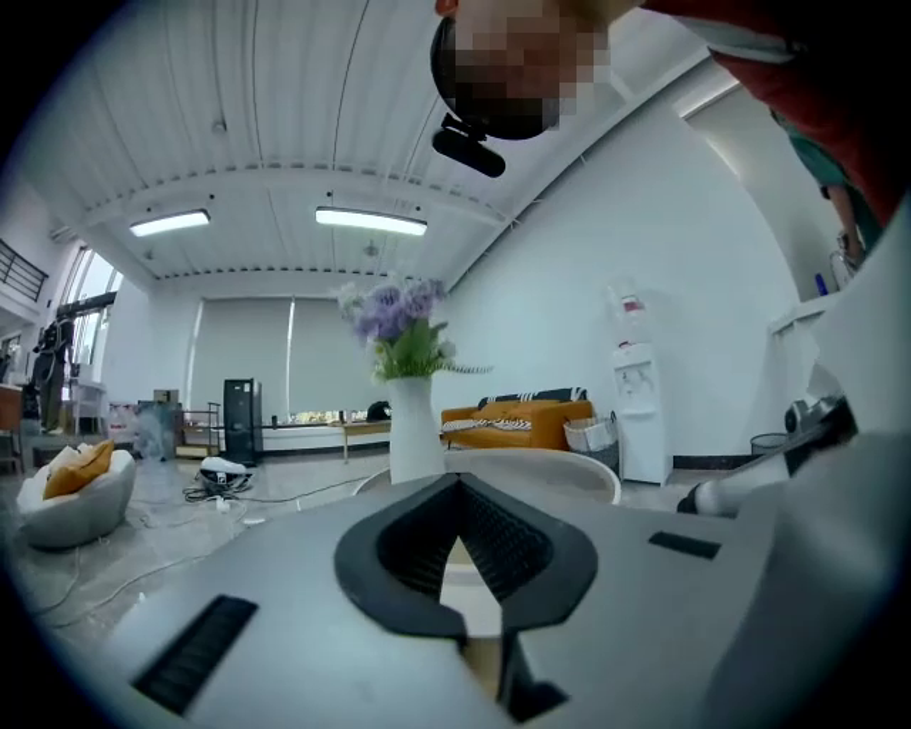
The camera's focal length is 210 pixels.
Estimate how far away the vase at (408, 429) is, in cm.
32.4
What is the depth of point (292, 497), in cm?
118.8
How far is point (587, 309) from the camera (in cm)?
164.0
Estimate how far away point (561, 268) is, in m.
1.84
